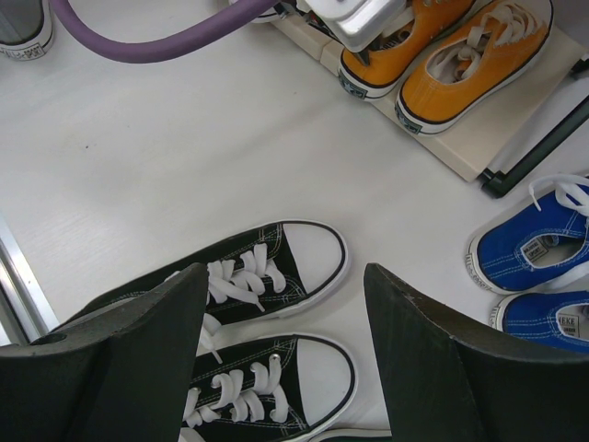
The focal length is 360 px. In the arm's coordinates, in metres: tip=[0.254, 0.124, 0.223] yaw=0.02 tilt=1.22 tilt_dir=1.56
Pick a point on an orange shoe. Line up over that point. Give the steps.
Orange shoe: pixel (490, 52)
Where the gripper would land: (271, 315)
Error right in the image ≈ 0.207 m
Error up in the image ≈ 0.247 m
Image right, in the arm's axes = (cos(yaw), sin(yaw)) = (cos(0.02), sin(0.02)) = (1.000, 0.020)
Image up, in the arm's axes = (-sin(yaw), cos(yaw)) = (-0.020, 1.000)
Move = error right × image right + error up × image up = 0.207 × (1.000, 0.020) + 0.247 × (-0.020, 1.000) = (0.202, 0.251) m
New position = tip + move = (0.254, 0.124) + (0.202, 0.251) = (0.456, 0.375) m
Distance to move = √(0.202² + 0.251²) = 0.322 m
Lined up to begin with (within 0.02 m)? 0.322 ≥ 0.02, so no
